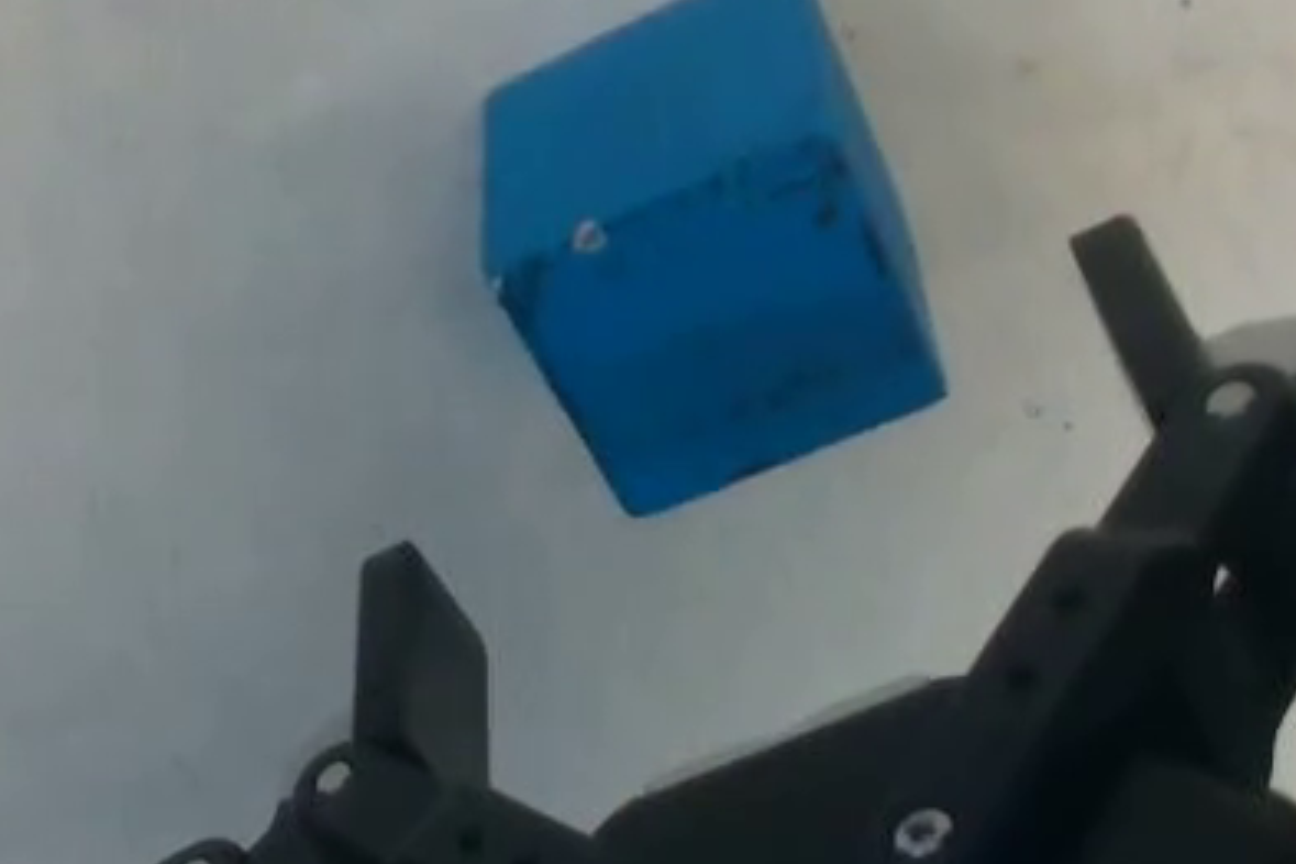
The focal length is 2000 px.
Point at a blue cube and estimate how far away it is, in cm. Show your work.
Position in the image: (700, 265)
Edges: (610, 33), (784, 461)
Size in pixels = √((784 - 610)² + (461 - 33)²) = 462 px
Real size ≈ 6.6 cm
Distance = focal length × real size / size in pixels = 2000 × 6.6 / 462 = 28.6 cm
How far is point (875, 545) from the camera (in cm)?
36.6
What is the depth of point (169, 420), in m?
0.346
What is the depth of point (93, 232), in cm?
32.0
